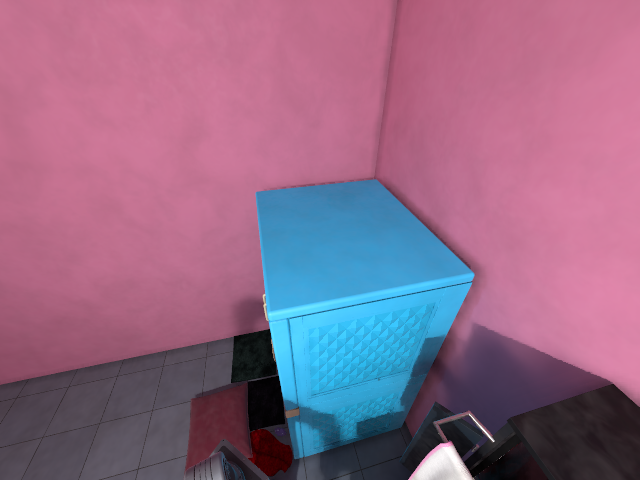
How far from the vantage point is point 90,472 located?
143.8 centimetres

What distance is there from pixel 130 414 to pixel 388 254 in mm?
1958

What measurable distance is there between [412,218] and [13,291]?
2.156 meters

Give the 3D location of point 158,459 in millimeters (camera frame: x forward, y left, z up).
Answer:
(1484, 923, -1255)

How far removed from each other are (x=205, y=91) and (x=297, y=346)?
1.112 metres

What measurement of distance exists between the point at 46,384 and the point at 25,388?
0.411 ft

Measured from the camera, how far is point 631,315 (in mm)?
513

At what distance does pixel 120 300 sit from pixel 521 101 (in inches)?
85.19

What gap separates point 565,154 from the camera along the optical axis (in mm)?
584

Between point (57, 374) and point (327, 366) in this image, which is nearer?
point (327, 366)

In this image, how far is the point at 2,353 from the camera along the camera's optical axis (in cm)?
166.6

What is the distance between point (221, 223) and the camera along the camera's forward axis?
1506 millimetres

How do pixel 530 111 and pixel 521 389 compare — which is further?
pixel 521 389

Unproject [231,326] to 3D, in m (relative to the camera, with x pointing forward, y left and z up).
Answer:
(2.040, 0.695, -0.680)

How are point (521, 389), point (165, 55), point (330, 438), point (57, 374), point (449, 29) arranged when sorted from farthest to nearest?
point (57, 374)
point (330, 438)
point (165, 55)
point (449, 29)
point (521, 389)

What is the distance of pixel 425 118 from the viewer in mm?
1034

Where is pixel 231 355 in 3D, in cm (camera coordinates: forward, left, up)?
(198.7, 67.7, -88.4)

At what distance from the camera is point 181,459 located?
4.868ft

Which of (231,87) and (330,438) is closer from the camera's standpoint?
(231,87)

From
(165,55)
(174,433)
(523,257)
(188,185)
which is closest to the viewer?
(523,257)

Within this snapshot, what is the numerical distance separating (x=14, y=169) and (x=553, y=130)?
6.346 feet

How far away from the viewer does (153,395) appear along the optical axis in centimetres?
175.8

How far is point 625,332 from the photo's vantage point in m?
0.526
